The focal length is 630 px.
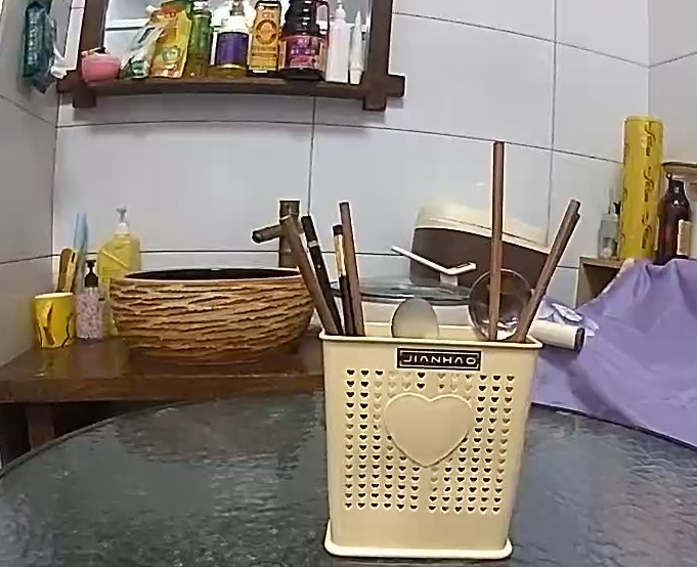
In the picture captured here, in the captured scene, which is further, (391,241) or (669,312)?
(391,241)

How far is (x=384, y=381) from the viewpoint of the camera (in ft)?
1.302

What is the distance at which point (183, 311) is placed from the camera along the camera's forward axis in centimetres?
99.1

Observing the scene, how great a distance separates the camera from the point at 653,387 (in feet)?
3.043

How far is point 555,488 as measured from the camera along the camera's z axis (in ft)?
1.785

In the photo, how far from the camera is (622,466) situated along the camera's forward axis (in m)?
0.602

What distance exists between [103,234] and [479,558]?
1.208 m

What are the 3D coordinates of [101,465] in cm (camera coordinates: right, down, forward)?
(-24.9, 17.1, 57.4)

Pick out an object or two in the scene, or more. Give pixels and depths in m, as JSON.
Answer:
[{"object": "woven basin", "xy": [213, 315], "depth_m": 0.996}, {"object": "round desk", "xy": [208, 540], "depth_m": 0.430}, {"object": "cream utensil holder", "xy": [420, 443], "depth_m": 0.400}]

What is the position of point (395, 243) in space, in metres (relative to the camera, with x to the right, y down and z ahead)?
(0.110, -0.097, 1.488)

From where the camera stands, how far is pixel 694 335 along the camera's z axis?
41.02 inches

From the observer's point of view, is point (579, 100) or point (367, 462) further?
point (579, 100)

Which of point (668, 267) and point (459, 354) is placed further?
point (668, 267)

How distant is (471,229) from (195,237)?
611mm

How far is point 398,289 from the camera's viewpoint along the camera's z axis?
1.100 m

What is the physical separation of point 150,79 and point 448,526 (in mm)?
1178

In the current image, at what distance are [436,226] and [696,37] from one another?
0.876 m

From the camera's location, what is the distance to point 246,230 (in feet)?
4.687
